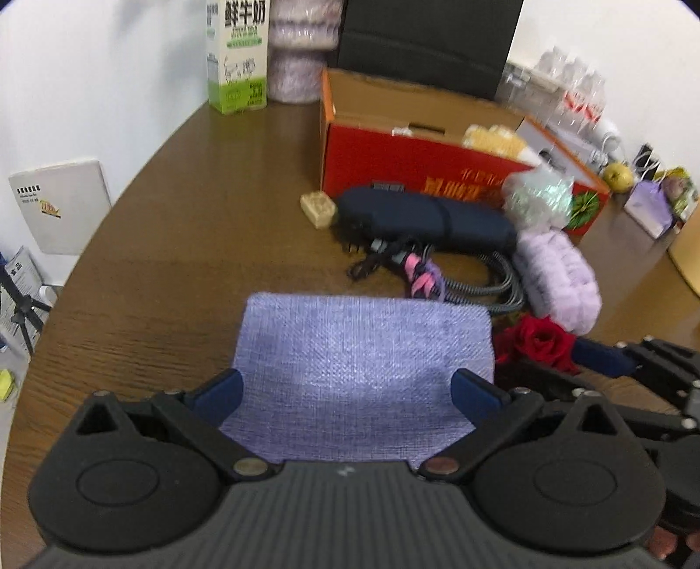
Depth to point 567,207, please.
1: 13.0 inches
2: 5.7 inches
3: 8.6 inches
=> 3: 8.6 inches
Depth to point 511,93, please.
1: 16.1 inches
2: 3.5 inches
3: 7.5 inches
=> 1: 16.1 inches
Depth to point 190,303, please.
1: 16.1 inches
2: 74.9 inches
3: 34.7 inches
4: 7.5 inches
=> 4: 7.5 inches
Depth to point 598,276, please.
1: 11.0 inches
2: 5.6 inches
3: 21.7 inches
4: 42.9 inches
=> 1: 11.0 inches
Depth to point 193,375, please.
1: 2.9 inches
2: 6.3 inches
3: 29.2 inches
4: 13.6 inches
=> 2: 6.3 inches
Depth to point 370,350, please.
1: 10.8 inches
2: 6.8 inches
=> 2: 6.8 inches
From this vantage point, how far off is point 427,80?
1: 34.6 inches
2: 16.4 inches
3: 154.9 inches
4: 73.3 inches
=> 2: 16.4 inches
